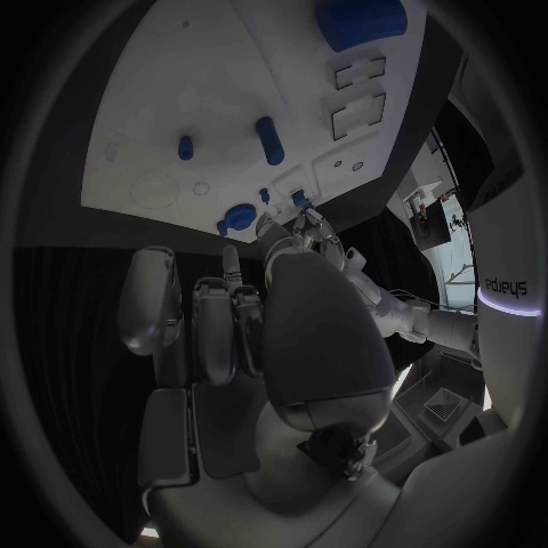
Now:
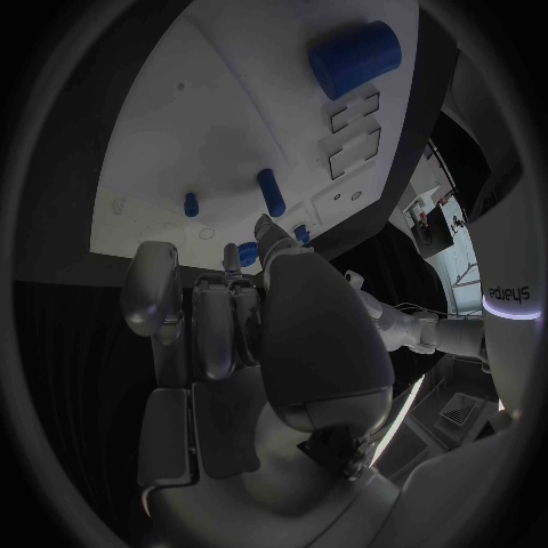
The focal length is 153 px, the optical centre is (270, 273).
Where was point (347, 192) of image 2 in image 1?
[349, 160]
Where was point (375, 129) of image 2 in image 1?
[379, 93]
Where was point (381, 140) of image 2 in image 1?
[386, 109]
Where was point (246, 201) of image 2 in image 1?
[243, 152]
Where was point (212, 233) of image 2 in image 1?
[207, 188]
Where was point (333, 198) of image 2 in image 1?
[334, 164]
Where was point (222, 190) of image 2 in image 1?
[219, 135]
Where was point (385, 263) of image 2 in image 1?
[381, 248]
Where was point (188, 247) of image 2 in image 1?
[182, 203]
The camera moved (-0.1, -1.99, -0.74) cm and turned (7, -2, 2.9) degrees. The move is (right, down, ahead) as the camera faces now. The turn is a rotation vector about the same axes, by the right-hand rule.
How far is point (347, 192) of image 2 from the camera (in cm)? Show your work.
Same point in image 1: (349, 160)
Lens distortion: too large to triangulate
Depth ≈ 23.0 cm
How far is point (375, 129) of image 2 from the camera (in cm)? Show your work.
Same point in image 1: (379, 93)
Lens distortion: too large to triangulate
Depth ≈ 11.1 cm
